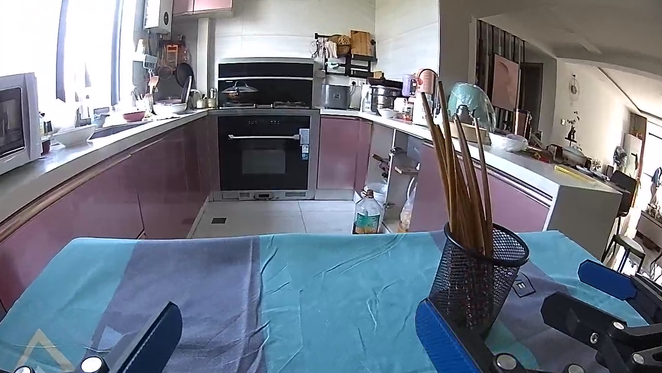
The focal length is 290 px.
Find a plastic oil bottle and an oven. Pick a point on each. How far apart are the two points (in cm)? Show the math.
Plastic oil bottle: at (367, 219), depth ≈ 172.0 cm
Oven: at (267, 148), depth ≈ 216.7 cm
Offset in the image plane ≈ 84.1 cm
Depth offset = 216.7 - 172.0 = 44.7 cm
Distance = √(offset in the image plane² + depth offset²) = √(84.1² + 44.7²) = 95.2 cm
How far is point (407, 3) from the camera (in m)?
1.567
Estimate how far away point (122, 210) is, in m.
0.753
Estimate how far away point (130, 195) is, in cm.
81.2
